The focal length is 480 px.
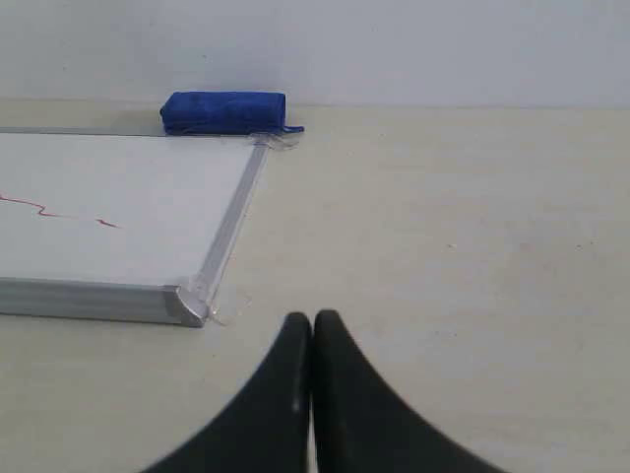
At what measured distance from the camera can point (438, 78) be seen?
633mm

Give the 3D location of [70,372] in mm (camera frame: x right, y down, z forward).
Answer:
(-161, 103, 324)

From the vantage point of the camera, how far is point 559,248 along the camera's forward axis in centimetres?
41.4

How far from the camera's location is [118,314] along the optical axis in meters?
0.358

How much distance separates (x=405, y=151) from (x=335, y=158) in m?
0.082

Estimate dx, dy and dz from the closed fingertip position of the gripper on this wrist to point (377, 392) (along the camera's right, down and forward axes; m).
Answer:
(0.011, -0.002, -0.038)

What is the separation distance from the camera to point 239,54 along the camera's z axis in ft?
2.105

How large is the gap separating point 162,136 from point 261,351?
36.5 cm

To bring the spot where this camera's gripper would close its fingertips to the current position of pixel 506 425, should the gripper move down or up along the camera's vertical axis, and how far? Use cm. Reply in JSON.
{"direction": "down", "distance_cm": 8.9}

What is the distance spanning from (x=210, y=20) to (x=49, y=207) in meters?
0.305

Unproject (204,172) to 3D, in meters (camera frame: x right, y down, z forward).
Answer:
(-0.118, -0.047, 0.524)

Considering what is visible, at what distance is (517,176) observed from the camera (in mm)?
510

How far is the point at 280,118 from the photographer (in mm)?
588

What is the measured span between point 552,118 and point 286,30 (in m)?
0.356

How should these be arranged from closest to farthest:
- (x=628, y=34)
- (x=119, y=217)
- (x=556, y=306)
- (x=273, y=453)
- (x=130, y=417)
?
(x=273, y=453) → (x=130, y=417) → (x=556, y=306) → (x=119, y=217) → (x=628, y=34)

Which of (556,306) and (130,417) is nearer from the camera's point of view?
(130,417)

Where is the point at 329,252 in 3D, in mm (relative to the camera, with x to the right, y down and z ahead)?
(13, 31, 416)

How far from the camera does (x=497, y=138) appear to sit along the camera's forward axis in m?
0.583

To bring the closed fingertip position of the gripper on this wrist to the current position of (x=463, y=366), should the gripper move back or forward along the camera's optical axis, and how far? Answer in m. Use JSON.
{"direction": "forward", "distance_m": 0.199}

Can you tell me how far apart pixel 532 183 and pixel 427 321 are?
9.12 inches

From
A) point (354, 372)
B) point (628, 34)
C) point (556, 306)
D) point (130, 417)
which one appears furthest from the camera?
point (628, 34)

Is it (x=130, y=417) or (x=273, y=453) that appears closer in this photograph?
(x=273, y=453)

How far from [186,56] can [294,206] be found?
12.17 inches

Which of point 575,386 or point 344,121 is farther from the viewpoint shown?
point 344,121

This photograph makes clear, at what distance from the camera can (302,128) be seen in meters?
0.614

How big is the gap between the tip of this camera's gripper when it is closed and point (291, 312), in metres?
0.240

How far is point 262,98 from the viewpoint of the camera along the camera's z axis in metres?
0.596
